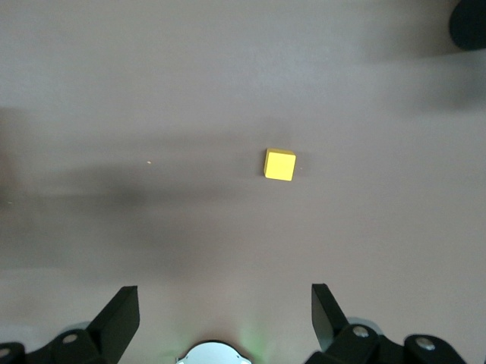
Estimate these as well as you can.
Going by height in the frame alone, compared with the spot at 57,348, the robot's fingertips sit higher.
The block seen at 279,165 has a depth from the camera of 0.542 m.
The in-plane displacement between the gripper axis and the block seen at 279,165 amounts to 0.077 m to the right and 0.048 m up.
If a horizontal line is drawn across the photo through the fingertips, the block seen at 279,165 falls above it.
